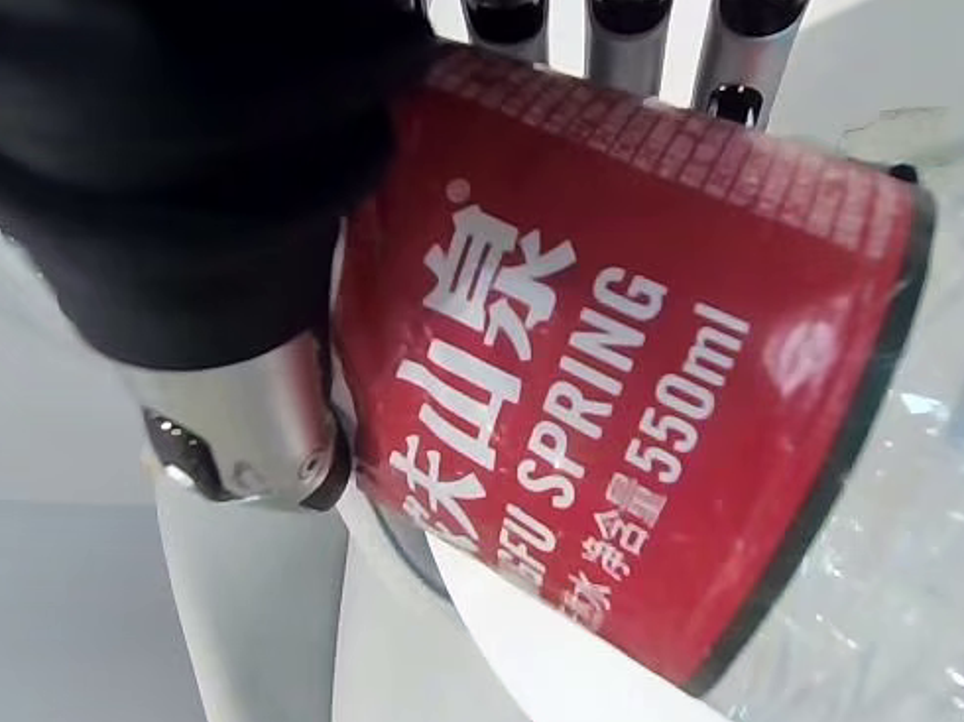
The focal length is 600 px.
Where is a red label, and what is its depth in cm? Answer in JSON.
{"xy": [614, 303], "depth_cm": 6.3}
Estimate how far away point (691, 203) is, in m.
0.065
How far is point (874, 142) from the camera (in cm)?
16.7
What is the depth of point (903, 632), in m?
0.067
